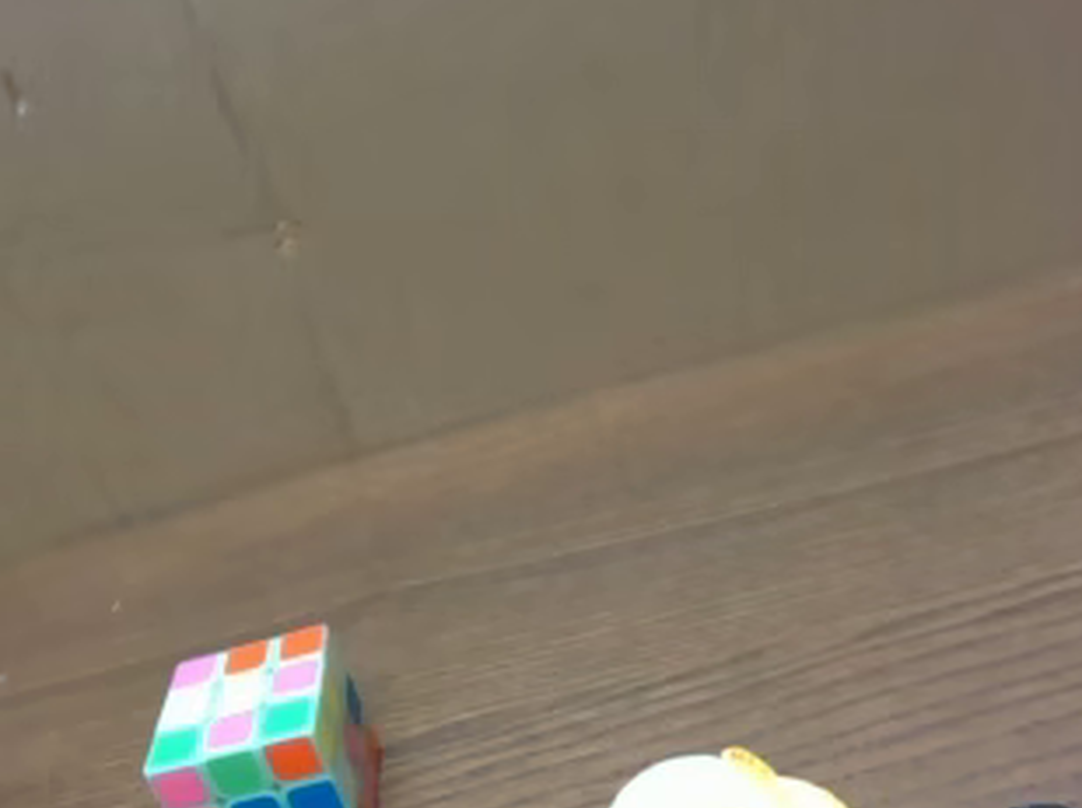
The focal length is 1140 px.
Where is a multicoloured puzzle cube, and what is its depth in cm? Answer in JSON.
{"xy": [267, 750], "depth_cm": 34.0}
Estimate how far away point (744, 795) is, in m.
0.271
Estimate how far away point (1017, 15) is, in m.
0.535
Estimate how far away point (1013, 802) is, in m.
0.305
